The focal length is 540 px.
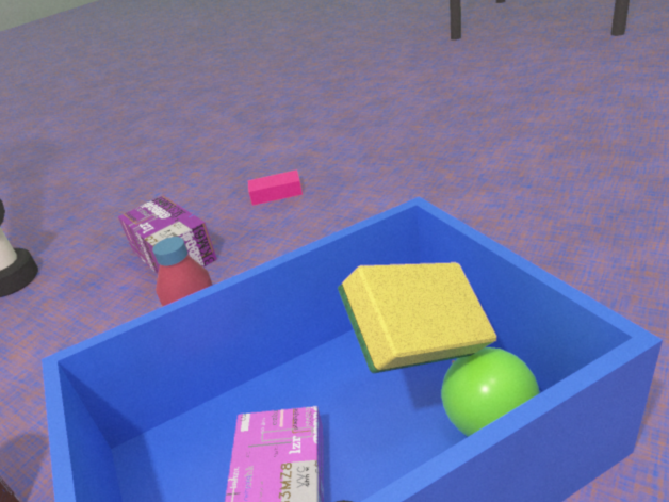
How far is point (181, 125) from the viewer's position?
122.7 centimetres

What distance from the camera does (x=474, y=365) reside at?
1.381ft

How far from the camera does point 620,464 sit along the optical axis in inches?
16.56

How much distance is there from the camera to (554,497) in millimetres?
392

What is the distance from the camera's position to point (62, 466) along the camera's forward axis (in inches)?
13.41

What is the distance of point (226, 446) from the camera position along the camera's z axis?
47.8cm

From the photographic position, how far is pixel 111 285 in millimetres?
724

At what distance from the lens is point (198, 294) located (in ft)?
1.552

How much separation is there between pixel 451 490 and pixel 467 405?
0.347ft

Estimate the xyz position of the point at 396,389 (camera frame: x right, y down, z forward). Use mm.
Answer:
(57, 129, 504)

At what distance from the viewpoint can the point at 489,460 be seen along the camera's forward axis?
0.320 metres

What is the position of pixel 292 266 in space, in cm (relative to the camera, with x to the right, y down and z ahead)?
(-4.0, 1.5, 50.2)

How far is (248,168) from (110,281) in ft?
1.126

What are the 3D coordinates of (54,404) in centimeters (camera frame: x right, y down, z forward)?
(-20.7, 11.4, 38.7)

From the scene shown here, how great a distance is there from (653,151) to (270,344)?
0.633 metres

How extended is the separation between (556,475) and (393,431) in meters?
0.136

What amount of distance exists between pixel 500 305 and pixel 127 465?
1.191ft
